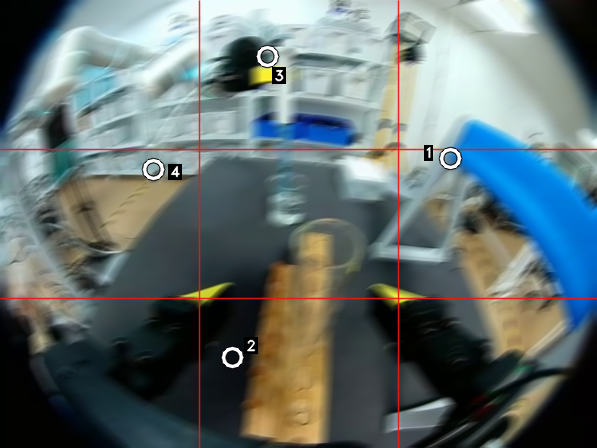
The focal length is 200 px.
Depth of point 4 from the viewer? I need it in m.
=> approximately 1.94 metres
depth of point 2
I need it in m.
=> approximately 0.18 metres
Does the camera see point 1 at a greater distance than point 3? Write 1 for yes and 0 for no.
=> 0
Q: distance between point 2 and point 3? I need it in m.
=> approximately 2.14 metres
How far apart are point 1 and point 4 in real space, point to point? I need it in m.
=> approximately 2.79 metres
